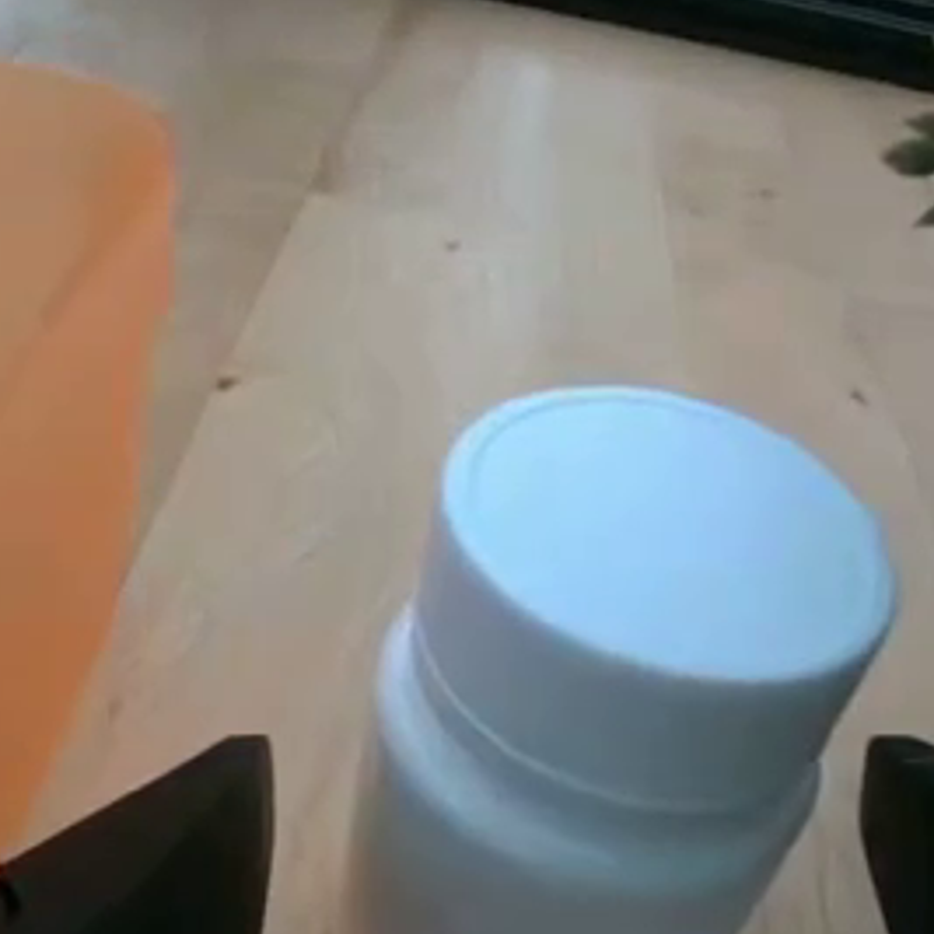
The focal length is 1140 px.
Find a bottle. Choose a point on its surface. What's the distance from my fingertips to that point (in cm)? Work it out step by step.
Where the fingertips would meet: pixel (561, 780), depth ≈ 10.9 cm
Bottle: pixel (638, 631), depth ≈ 7.9 cm
Ahead = object depth - fingertip depth = 7.9 - 10.9 = -3.0 cm
Right of the fingertips ≈ 0.2 cm
Down from the fingertips ≈ -1.5 cm
Total distance = √(ahead² + right² + down²) = √((-3.0)² + 0.2² + (-1.5)²) = 3.4 cm
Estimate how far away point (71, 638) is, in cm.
14.8
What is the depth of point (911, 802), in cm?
9.5
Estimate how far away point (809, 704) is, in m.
0.081
